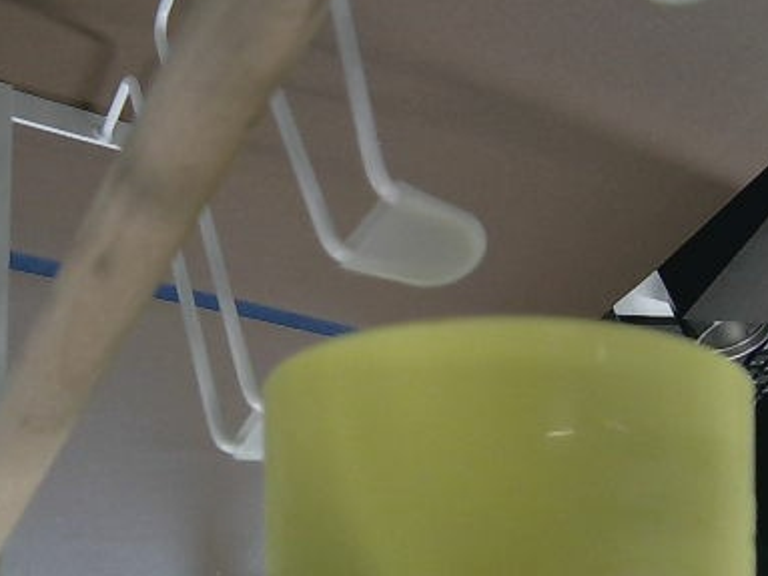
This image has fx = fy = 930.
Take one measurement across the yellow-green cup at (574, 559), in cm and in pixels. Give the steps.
True size ≈ 6.1 cm
Opposite edges: (267, 559), (754, 559)
Size in the image = 754 − 267 = 487 px
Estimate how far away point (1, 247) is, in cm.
25.7
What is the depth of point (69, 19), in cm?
28.7
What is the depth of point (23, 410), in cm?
15.1
